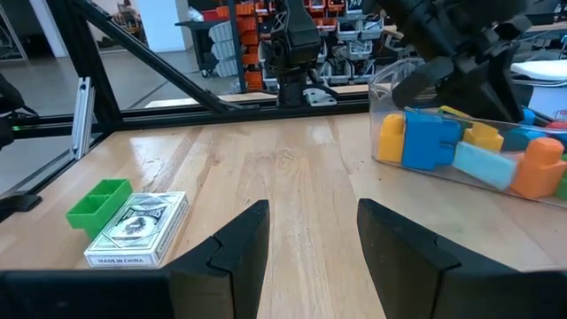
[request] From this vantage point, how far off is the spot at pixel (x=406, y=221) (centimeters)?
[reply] 8.2 cm
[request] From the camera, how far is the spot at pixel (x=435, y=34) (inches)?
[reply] 11.2 in
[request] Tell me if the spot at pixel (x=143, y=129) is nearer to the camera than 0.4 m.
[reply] no
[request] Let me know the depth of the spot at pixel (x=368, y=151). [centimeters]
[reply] 41.6 cm
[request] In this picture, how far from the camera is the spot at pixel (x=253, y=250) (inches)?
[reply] 3.0 in
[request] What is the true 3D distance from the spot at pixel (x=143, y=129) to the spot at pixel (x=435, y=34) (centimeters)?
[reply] 50.6 cm
